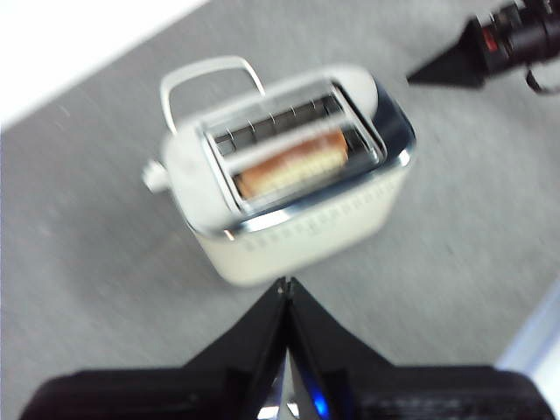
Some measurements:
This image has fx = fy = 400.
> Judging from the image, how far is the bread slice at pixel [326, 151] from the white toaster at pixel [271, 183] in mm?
61 millimetres
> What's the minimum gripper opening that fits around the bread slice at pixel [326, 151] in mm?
34 millimetres
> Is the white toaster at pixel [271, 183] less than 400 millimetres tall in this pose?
Yes
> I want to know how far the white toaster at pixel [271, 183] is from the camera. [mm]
382 millimetres
